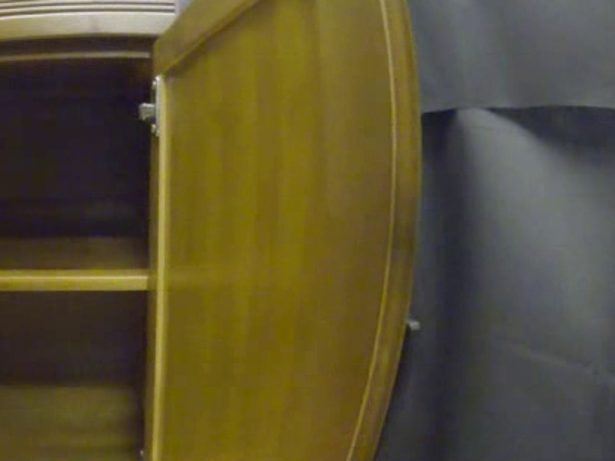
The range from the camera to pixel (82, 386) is 648mm.
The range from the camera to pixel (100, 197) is 615mm.
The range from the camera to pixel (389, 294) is 123mm.
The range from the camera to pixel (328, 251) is 150mm.
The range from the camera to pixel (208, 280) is 259mm.
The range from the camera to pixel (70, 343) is 634mm.
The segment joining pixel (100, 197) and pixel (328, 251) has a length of 552mm.
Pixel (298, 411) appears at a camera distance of 161mm.
